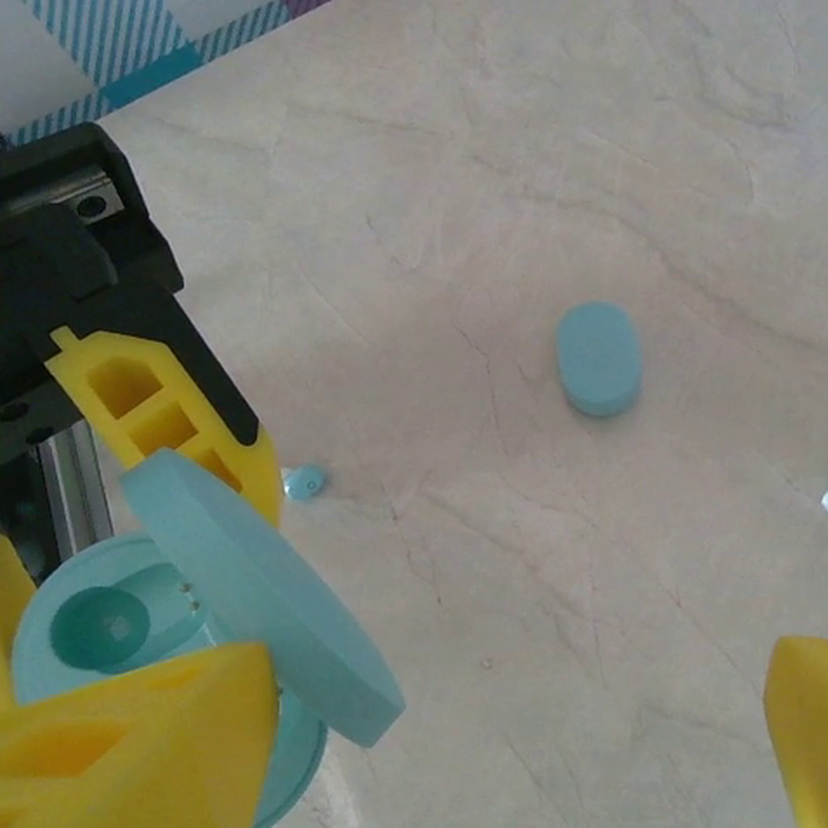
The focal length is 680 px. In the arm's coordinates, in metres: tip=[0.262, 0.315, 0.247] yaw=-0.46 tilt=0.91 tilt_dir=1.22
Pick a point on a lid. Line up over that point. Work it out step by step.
Lid: pixel (252, 580)
Spot straight below the gripper: (588, 721)
Offset right in the image ≈ -0.038 m
Offset up in the image ≈ 0.013 m
Image right, in the arm's axes = (cos(yaw), sin(yaw)) = (cos(-0.46), sin(-0.46)) = (0.896, -0.444)
Image up, in the arm's axes = (-sin(yaw), cos(yaw)) = (0.444, 0.896)
Move = offset right × image right + offset up × image up = -0.038 × (0.896, -0.444) + 0.013 × (0.444, 0.896) = (-0.028, 0.029) m
New position = tip + move = (0.262, 0.315) + (-0.028, 0.029) = (0.234, 0.344) m
Distance to move = √((-0.028)² + 0.029²) = 0.040 m
Lined up to begin with (within 0.02 m)? 0.040 ≥ 0.02, so no
